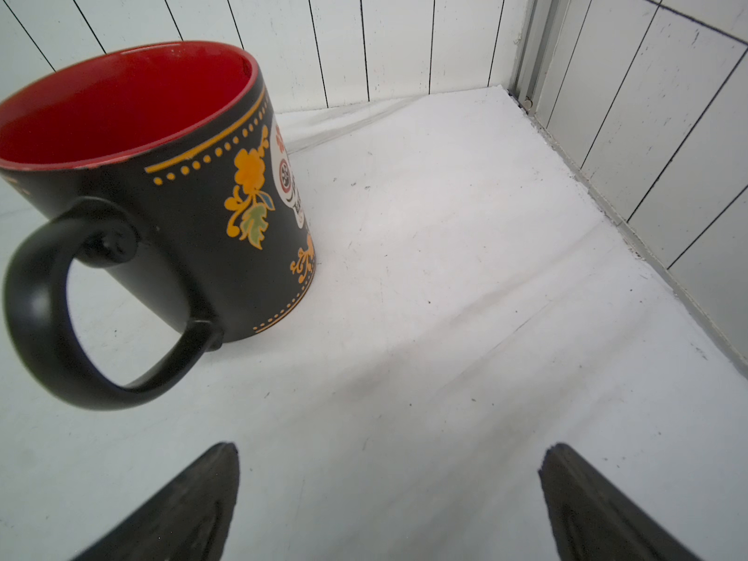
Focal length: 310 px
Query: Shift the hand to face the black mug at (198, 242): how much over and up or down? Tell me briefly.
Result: Correction is 7.7 cm left and 4.5 cm up.
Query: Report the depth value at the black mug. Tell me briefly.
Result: Estimated at 12.5 cm.
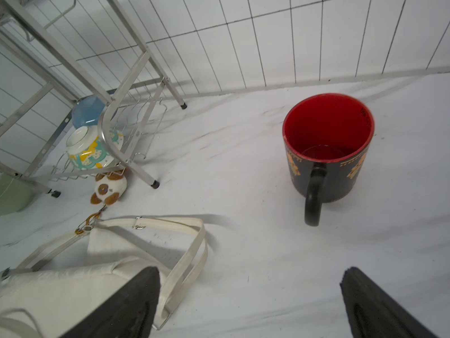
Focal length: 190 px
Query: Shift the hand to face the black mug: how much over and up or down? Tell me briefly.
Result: Correction is 11.1 cm right and 1.9 cm up.
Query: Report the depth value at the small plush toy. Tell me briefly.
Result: Estimated at 40.0 cm.
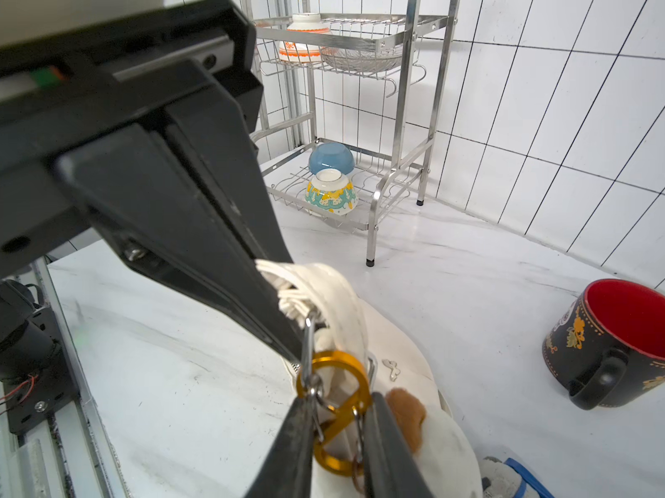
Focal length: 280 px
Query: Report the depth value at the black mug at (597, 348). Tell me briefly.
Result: Estimated at 30.8 cm.
